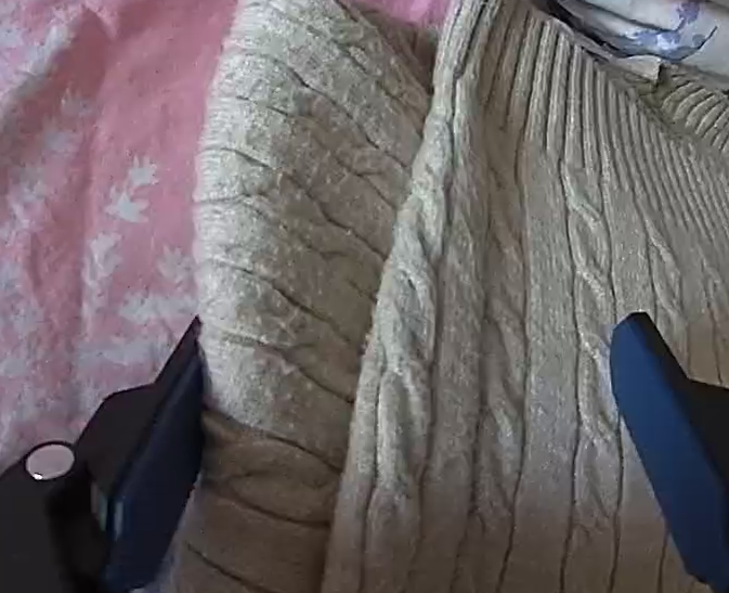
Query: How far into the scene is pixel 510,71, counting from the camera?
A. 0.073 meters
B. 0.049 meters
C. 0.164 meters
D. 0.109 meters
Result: C
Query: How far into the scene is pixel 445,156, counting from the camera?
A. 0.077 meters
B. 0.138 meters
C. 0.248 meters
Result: B
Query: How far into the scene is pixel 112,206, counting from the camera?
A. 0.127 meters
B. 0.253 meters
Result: A
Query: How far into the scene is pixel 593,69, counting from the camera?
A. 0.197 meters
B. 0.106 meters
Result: A
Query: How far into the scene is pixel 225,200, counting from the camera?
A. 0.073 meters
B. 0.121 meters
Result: B
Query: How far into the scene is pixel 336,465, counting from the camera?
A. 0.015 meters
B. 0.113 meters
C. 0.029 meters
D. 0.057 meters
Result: B
